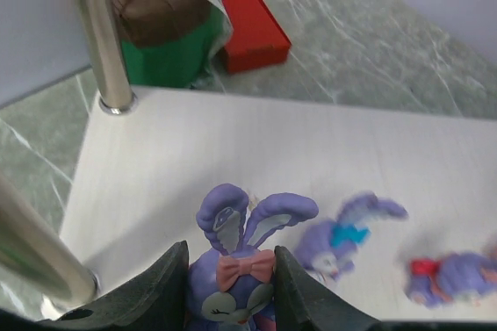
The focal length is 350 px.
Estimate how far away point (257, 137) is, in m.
0.29
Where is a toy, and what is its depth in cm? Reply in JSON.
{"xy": [325, 249], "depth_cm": 19.4}
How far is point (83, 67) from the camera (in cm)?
38.6
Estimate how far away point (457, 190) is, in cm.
29.3
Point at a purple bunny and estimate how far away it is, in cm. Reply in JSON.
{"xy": [229, 289], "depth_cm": 12.3}
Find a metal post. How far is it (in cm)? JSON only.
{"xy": [97, 12], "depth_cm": 21.2}
